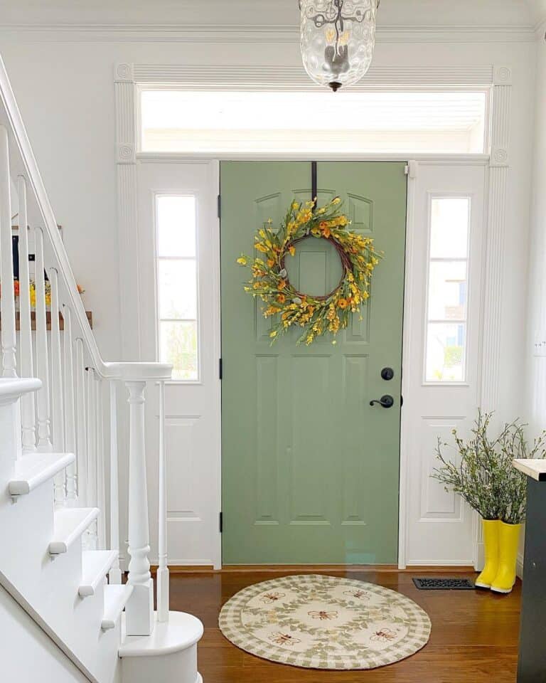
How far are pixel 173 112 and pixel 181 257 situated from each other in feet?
2.94

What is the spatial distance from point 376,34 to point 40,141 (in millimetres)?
1856

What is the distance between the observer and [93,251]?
2965 mm

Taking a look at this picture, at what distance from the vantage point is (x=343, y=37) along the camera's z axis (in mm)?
1578

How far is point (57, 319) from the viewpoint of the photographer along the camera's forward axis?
1.52m

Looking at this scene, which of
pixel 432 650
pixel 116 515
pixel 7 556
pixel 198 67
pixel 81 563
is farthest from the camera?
pixel 198 67

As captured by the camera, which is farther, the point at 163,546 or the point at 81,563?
the point at 163,546

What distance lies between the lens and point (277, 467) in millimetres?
3070

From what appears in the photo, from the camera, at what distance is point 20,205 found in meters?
1.30

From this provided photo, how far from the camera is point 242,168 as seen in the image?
297cm

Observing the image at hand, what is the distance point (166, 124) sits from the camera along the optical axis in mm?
3330

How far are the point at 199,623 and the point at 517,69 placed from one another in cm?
306

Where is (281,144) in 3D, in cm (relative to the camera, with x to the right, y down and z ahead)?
(6, -126, 351)

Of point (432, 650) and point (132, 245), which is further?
point (132, 245)

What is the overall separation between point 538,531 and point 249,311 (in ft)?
5.80

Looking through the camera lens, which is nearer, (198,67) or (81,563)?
(81,563)

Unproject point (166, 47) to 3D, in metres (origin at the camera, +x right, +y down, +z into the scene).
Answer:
(-0.56, -1.55, 2.90)

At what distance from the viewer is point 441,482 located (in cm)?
307

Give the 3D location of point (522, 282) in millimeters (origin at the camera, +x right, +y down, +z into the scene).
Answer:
(1362, -321, 3014)

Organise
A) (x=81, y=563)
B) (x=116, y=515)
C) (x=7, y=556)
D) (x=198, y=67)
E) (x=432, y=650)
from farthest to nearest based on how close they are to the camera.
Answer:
1. (x=198, y=67)
2. (x=432, y=650)
3. (x=116, y=515)
4. (x=81, y=563)
5. (x=7, y=556)

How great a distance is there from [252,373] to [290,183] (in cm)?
105

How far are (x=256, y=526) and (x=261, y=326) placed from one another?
1.12m

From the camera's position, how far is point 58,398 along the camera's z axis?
1.55 meters
